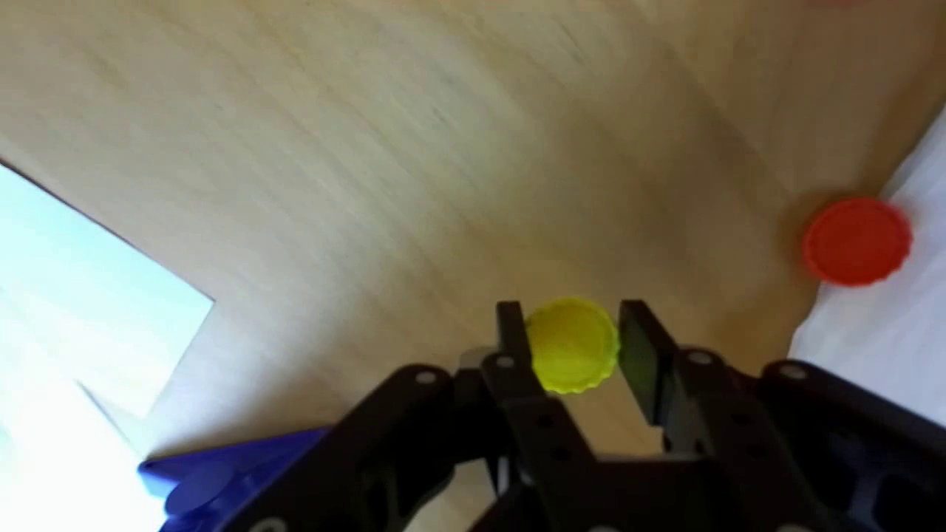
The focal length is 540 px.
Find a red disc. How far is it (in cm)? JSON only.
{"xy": [858, 241], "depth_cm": 18.5}
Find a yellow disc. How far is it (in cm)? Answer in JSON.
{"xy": [573, 348], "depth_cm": 16.1}
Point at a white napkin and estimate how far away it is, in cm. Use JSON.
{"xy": [872, 332], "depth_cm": 20.3}
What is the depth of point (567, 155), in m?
0.189
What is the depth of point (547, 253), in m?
0.203
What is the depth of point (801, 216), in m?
0.191
